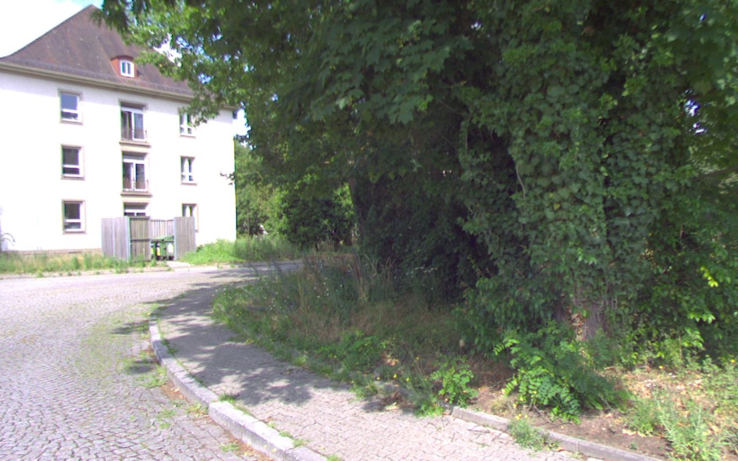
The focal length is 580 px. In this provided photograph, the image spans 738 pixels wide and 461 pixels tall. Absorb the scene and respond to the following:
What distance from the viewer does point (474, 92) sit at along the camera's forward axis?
15.7 ft

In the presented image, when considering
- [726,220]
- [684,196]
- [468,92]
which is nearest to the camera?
[468,92]

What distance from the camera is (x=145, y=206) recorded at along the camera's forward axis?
41663mm

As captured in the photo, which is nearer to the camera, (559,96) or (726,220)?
(559,96)

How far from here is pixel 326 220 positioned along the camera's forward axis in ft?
120

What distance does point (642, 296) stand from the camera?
16.8 feet

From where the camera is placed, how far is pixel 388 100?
186 inches

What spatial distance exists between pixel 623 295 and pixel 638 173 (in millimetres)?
1037

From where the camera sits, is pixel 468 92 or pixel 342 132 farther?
pixel 342 132

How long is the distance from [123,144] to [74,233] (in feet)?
22.5

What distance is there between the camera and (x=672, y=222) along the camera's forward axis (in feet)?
17.5

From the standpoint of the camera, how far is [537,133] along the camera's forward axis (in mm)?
4656

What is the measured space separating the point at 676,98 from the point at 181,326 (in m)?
8.32

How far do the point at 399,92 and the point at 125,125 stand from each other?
4504 centimetres

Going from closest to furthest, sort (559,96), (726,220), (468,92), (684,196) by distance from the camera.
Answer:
(559,96)
(468,92)
(684,196)
(726,220)

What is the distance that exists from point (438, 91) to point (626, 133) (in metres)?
1.67

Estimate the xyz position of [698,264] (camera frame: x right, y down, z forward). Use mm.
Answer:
(3033, 305, 5300)

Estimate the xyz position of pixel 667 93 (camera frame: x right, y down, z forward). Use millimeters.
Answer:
(2477, -1100, 4779)

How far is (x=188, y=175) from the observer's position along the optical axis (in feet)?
146

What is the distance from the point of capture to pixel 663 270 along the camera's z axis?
536cm

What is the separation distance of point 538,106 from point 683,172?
52.6 inches

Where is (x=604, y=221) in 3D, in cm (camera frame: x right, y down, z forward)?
(198, -7, 486)

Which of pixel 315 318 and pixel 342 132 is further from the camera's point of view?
pixel 342 132
